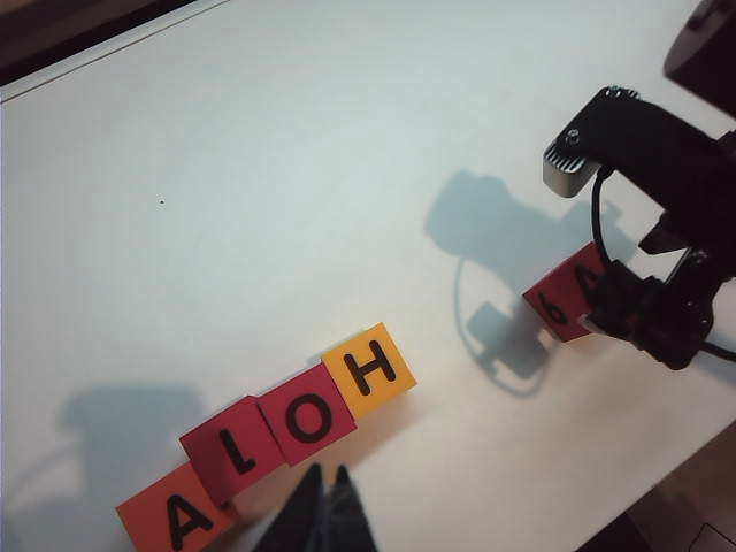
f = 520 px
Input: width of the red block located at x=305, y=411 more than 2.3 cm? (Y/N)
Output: Y
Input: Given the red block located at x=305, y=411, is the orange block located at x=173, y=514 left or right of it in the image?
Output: left
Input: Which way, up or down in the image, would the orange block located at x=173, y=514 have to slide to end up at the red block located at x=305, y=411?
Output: up
